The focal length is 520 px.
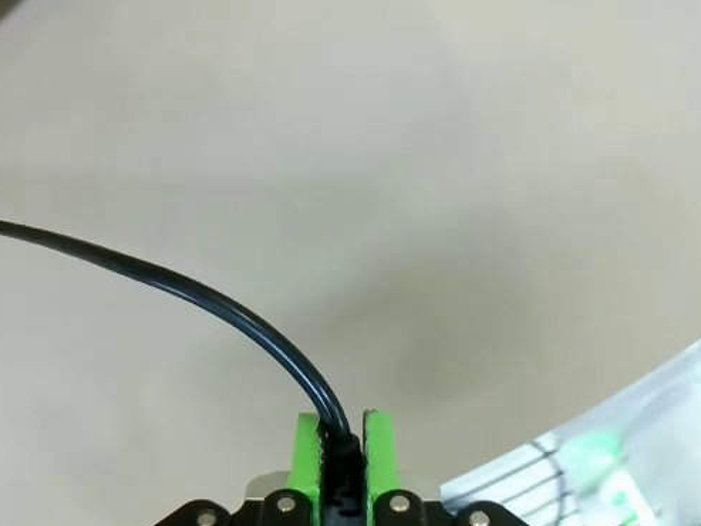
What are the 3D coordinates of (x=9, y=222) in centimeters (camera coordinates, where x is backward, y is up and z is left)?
(-27.0, 2.9, 21.0)

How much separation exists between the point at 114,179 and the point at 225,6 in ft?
0.37

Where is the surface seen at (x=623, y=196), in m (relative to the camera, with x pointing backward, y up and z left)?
(-0.259, 0.039, -0.153)

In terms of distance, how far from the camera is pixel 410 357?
11.04 inches

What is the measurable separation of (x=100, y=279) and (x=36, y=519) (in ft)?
0.73

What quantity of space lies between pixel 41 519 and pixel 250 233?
28.9 centimetres

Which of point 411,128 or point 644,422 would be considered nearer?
point 411,128

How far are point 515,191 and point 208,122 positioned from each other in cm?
16.5

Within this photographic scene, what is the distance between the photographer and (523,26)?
9.58 inches

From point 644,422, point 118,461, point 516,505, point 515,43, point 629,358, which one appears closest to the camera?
point 515,43

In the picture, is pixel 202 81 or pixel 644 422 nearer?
pixel 202 81

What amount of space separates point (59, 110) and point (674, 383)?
54.9 cm

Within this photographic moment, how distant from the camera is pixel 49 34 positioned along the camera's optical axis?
247mm

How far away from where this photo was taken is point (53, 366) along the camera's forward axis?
0.29 metres

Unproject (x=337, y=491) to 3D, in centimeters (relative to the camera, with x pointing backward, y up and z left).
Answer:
(-13.0, -6.2, 0.3)

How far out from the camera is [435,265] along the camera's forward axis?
27.0cm

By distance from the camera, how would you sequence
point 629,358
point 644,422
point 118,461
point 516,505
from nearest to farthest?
point 629,358 → point 118,461 → point 644,422 → point 516,505

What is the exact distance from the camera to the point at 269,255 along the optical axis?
0.27 metres

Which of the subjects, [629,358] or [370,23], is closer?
[370,23]

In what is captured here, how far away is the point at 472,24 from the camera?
0.801 feet

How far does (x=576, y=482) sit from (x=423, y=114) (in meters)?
0.40

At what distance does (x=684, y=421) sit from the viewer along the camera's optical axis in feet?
1.29

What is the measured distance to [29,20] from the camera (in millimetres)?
245
